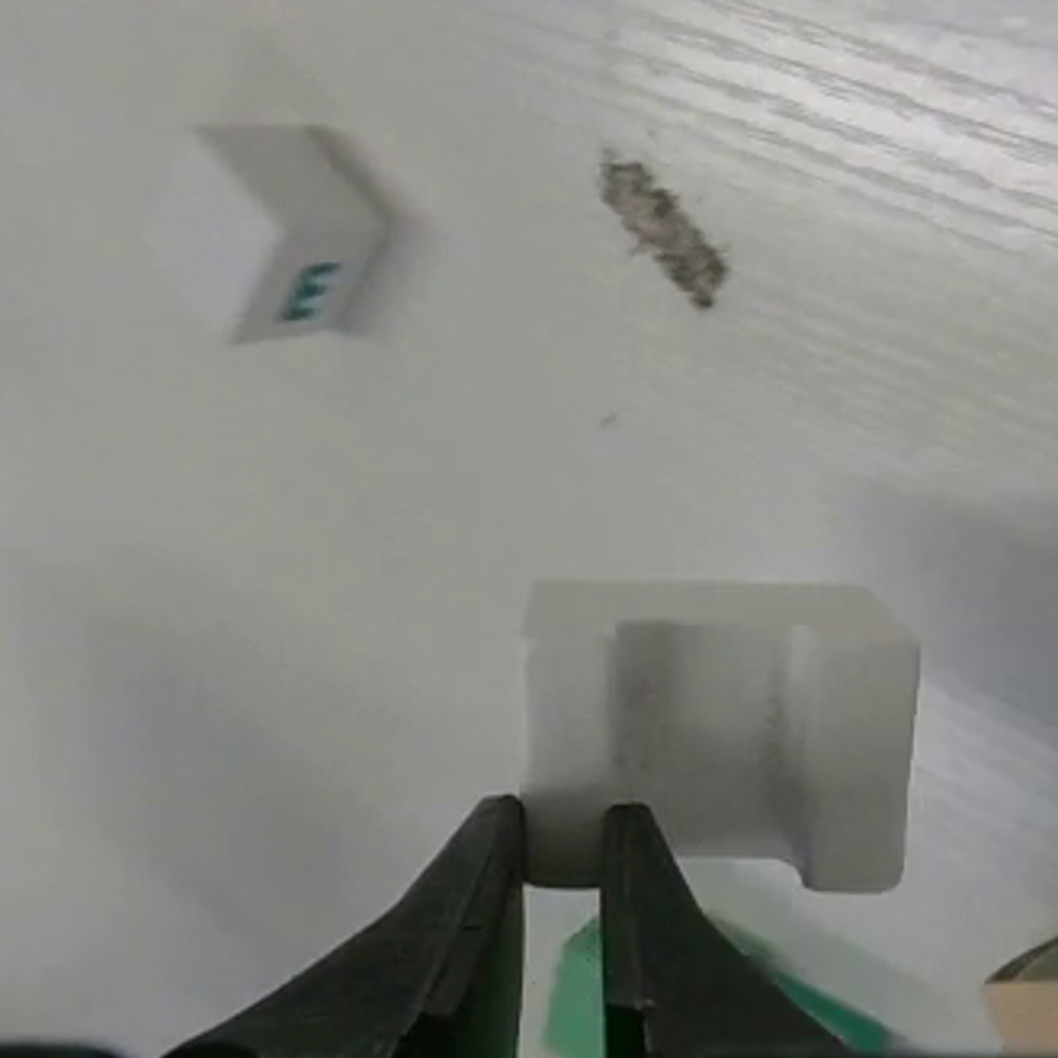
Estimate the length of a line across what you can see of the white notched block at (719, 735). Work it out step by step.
Physical span ≈ 4.4 cm
Opposite edges: (531, 734), (912, 738)
Apparent span = √((912 - 531)² + (738 - 734)²) = 381 px
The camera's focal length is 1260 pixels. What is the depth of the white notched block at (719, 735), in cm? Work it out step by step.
Depth = focal length × physical span / apparent span = 1260 × 4.4 / 381 = 14.6 cm
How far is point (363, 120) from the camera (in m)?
0.24
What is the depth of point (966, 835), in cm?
22.4
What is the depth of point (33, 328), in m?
0.32
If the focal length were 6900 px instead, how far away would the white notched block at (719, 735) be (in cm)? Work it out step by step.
Depth = focal length × physical span / apparent span = 6900 × 4.4 / 381 = 79.7 cm
